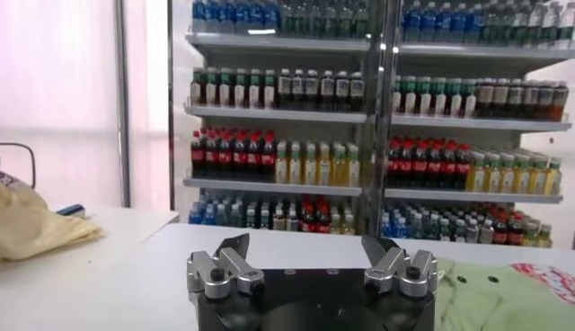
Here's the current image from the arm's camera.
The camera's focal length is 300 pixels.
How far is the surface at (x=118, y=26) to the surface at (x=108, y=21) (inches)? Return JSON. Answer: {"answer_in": 2.9}
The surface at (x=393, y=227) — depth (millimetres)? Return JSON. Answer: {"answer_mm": 1498}
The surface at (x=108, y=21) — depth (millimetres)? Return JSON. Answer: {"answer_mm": 2000}
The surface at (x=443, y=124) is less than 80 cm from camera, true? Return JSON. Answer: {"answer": false}
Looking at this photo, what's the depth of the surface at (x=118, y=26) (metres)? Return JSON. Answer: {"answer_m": 2.004}
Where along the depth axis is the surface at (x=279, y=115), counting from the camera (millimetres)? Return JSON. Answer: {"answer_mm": 1430}
